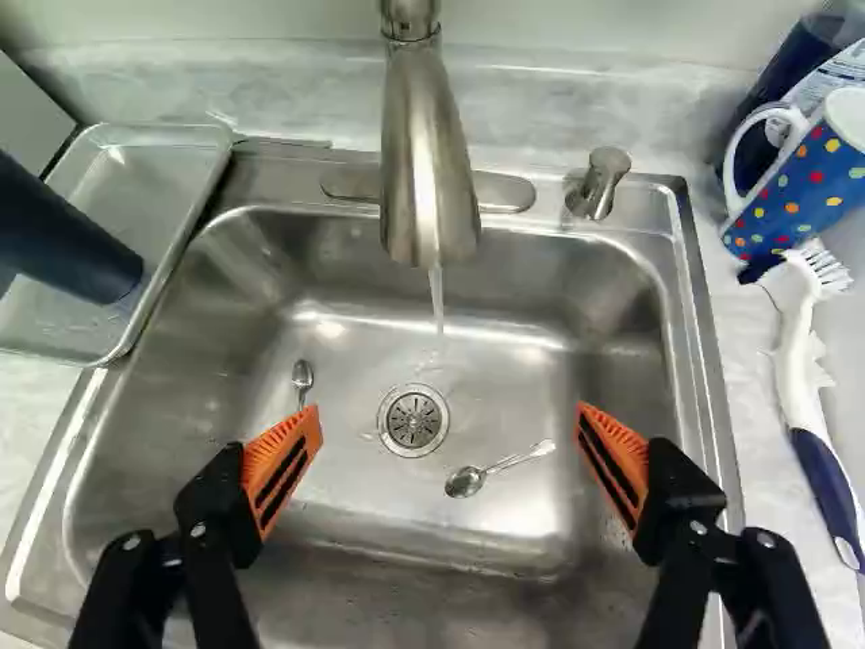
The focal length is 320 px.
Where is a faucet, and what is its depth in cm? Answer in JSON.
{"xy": [429, 162], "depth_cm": 14.6}
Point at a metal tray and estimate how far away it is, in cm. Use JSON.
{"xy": [150, 150], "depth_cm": 43.5}
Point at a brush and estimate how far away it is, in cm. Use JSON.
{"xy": [804, 392], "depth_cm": 27.8}
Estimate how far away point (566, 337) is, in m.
0.503
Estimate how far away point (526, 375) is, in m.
0.515
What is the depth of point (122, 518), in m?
0.315
